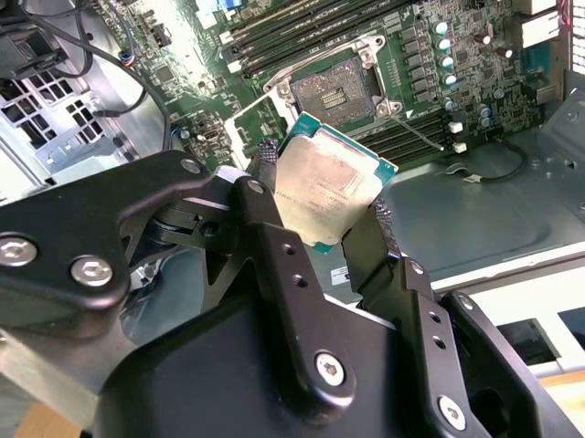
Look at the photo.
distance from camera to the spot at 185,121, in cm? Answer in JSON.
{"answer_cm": 32.1}
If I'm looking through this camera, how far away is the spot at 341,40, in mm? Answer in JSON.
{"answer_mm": 278}
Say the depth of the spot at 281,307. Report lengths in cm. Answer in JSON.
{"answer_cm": 7.0}
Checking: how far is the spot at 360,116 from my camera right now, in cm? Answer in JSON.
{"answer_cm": 31.0}
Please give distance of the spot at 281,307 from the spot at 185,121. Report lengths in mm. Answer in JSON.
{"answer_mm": 286}
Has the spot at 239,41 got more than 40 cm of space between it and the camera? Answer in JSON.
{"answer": false}
